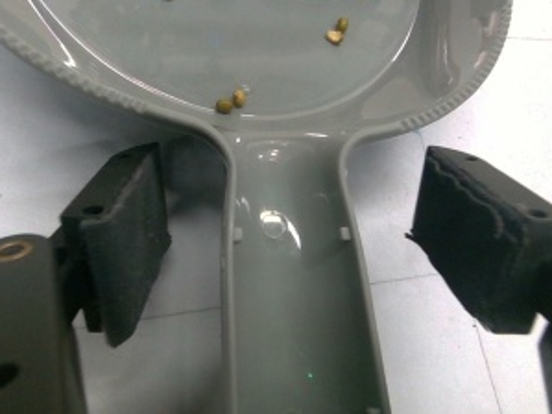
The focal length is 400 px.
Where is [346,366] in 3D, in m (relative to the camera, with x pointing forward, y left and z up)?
(0.081, -0.014, -0.032)

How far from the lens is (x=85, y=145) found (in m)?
0.110

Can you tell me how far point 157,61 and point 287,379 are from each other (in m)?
0.094

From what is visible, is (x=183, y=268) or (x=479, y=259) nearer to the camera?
(x=479, y=259)

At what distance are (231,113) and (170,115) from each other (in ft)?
0.108

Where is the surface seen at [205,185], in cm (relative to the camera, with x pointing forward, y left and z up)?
(11.1, 2.0, 0.6)

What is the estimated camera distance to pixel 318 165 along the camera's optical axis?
100 millimetres

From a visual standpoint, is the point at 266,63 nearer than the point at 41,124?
No

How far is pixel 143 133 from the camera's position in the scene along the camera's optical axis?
0.111 metres

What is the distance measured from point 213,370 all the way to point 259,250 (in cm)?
3.5

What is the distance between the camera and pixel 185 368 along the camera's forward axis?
0.323 ft

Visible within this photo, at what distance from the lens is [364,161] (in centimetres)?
13.2

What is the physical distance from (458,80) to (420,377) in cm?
8.6

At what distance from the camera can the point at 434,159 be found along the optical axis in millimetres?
90

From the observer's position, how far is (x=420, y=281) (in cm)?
12.3

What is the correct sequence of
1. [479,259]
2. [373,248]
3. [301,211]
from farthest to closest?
[373,248] > [301,211] > [479,259]

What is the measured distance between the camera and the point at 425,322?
0.119 meters

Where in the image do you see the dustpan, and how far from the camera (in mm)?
[292, 294], 89 mm
